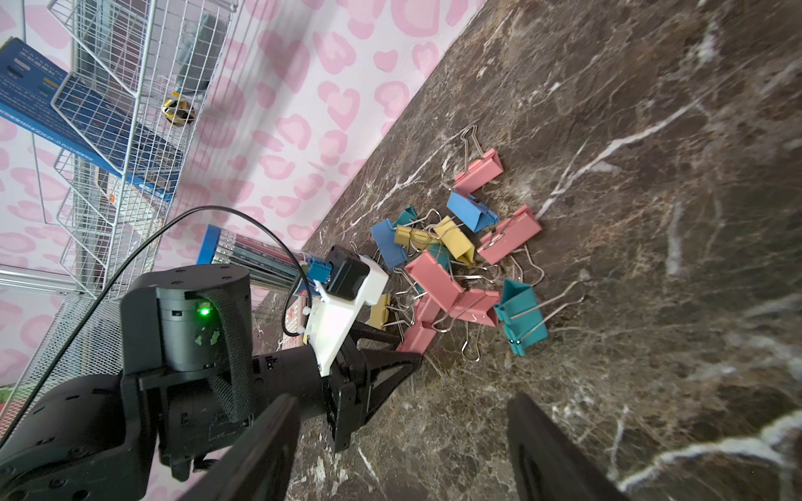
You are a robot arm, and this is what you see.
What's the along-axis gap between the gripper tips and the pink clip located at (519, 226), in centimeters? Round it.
15 cm
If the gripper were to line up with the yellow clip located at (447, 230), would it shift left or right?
right
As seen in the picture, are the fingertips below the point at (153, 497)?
no
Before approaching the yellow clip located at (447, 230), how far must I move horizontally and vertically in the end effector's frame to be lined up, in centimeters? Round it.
right by 5 cm; down by 2 cm
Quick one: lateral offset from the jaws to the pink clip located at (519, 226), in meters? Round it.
right by 0.10 m
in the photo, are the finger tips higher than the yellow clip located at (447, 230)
no
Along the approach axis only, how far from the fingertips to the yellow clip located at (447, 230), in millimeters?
198 mm
